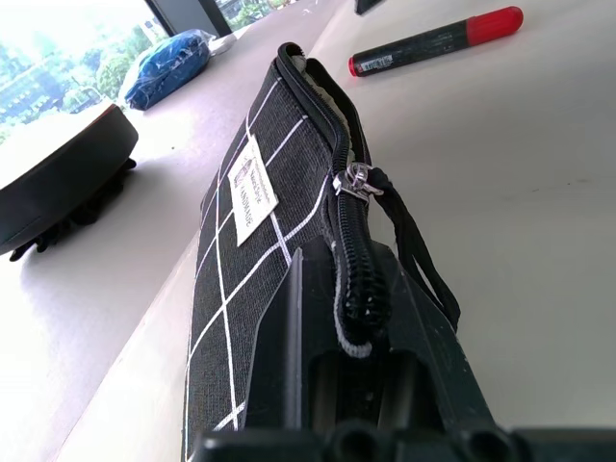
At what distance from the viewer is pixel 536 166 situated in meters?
0.160

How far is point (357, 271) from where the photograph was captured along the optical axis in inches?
2.73

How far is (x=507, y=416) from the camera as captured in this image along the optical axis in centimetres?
10.5

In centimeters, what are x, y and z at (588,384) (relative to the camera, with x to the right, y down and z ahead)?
(7.6, 4.1, 10.2)

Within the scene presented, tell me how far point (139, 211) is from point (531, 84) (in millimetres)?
295

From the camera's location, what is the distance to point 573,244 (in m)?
0.130

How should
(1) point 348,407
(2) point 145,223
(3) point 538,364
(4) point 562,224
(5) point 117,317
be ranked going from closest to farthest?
(1) point 348,407, (3) point 538,364, (4) point 562,224, (5) point 117,317, (2) point 145,223

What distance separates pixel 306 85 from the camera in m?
0.143

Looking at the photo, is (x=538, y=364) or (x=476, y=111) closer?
(x=538, y=364)

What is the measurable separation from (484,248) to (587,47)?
0.471 ft

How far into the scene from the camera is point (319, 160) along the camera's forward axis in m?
0.122

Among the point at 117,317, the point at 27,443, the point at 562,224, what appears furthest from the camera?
the point at 117,317

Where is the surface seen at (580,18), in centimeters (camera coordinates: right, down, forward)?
(16.1, -12.8, 22.0)

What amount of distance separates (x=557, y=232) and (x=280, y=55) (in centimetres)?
13.3

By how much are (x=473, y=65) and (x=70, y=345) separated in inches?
11.89

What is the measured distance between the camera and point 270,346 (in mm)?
65

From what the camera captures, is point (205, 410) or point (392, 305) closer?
point (392, 305)

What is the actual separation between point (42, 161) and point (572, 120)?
0.355 m

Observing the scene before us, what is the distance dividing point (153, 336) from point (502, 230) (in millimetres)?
173

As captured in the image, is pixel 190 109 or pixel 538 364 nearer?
pixel 538 364

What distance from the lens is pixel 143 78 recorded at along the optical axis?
22.33 inches

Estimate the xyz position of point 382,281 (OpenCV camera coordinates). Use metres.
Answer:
(0.013, 0.008, 0.068)

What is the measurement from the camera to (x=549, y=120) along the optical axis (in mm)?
174
